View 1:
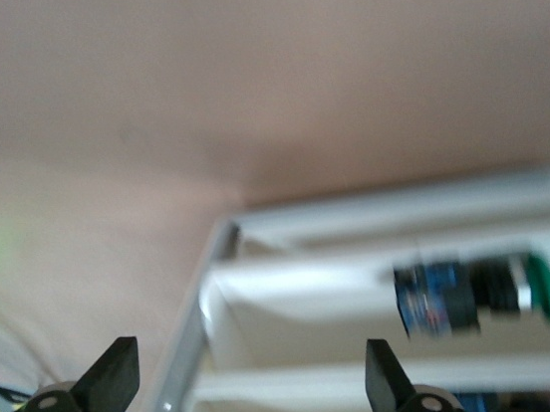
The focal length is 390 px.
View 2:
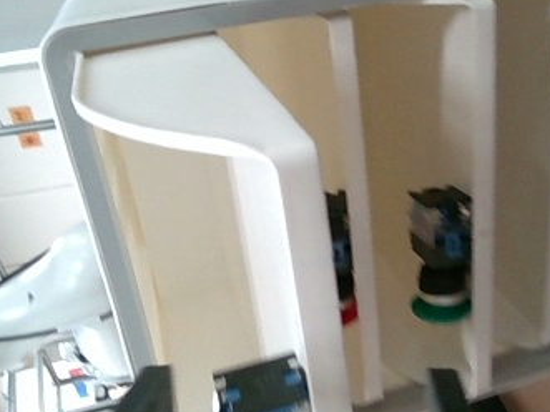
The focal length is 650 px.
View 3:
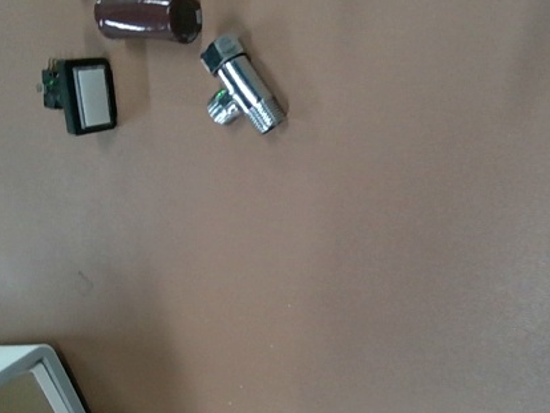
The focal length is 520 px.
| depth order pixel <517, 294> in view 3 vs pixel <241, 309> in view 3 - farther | pixel <241, 309> in view 3 |
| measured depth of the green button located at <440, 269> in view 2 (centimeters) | 37.8 |
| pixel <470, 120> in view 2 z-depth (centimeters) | 33.2 |
